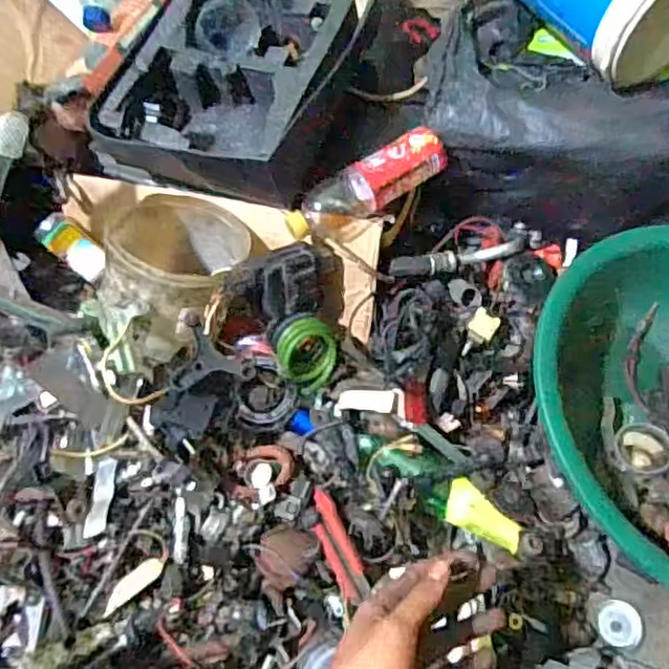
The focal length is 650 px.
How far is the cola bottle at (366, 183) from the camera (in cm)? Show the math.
Edges: (291, 233), (443, 145)
Actual size ≈ 19.5 cm
Size in the image = √((443 − 291)² + (233 − 145)²) = 176 px
Depth = focal length × actual size / size in the image = 650 × 19.5 / 176 = 72.0 cm
